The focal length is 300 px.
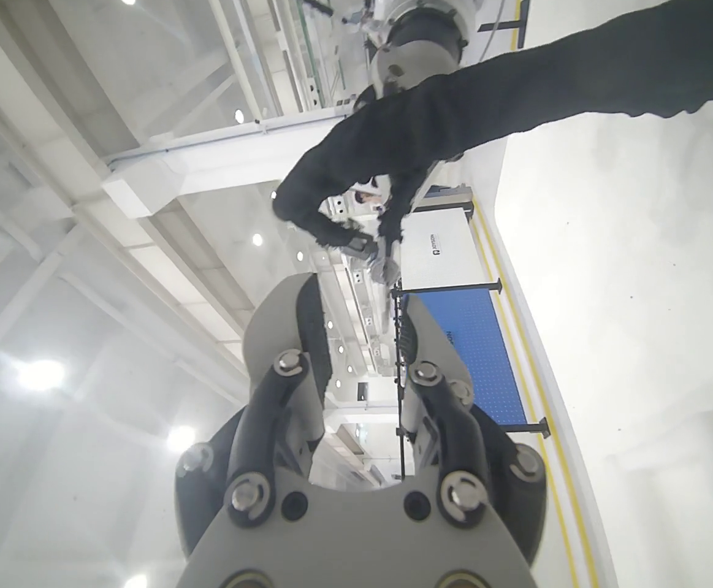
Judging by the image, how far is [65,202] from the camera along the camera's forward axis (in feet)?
13.343

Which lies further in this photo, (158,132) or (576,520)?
(158,132)

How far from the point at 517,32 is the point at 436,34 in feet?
9.183

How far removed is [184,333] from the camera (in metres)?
5.324

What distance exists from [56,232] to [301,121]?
3.926 m

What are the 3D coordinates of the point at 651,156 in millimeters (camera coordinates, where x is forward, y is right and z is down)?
(280, 305, -143)

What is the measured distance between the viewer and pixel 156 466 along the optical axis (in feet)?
13.475

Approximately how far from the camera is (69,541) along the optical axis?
293.4 centimetres

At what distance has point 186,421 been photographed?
481.8cm

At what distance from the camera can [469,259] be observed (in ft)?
11.499

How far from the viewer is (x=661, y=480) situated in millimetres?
266

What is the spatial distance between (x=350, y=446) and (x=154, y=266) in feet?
17.599

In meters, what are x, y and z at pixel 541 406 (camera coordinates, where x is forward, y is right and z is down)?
(2.336, 1.515, 0.919)

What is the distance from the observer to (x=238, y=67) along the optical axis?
4275 mm

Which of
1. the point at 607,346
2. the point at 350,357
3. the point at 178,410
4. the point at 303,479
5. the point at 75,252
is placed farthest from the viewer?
the point at 350,357

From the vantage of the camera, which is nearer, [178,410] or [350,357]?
[178,410]

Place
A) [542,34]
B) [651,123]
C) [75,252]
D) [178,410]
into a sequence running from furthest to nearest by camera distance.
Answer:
[178,410] → [75,252] → [542,34] → [651,123]

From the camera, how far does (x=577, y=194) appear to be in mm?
425

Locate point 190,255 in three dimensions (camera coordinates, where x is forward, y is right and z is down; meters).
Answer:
(5.133, -2.947, -0.683)

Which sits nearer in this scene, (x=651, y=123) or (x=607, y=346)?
(x=651, y=123)

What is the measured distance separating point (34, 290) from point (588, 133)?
17.890ft

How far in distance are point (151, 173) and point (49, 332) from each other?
8.264ft

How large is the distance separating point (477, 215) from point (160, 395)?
543.1cm
